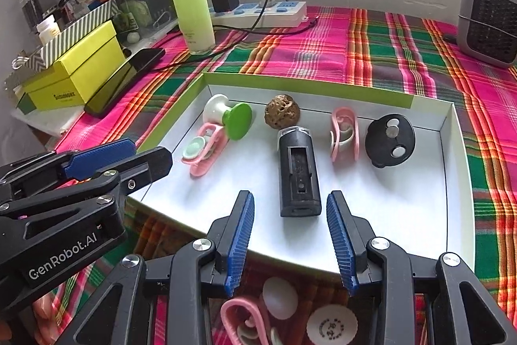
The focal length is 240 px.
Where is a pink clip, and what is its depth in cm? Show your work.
Location: (343, 118)
Edges: (330, 134), (359, 133)
Size in the image = √((359 - 330)² + (134 - 133)²) = 29 px
Physical size ≈ 2.3 cm
Depth = focal length × physical size / size in the image = 240 × 2.3 / 29 = 19.0 cm
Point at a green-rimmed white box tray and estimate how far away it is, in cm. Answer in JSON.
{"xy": [418, 204], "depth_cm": 15.4}
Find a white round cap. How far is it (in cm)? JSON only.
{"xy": [332, 325], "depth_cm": 9.7}
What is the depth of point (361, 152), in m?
0.190
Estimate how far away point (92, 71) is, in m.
0.323
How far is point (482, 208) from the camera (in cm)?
13.9
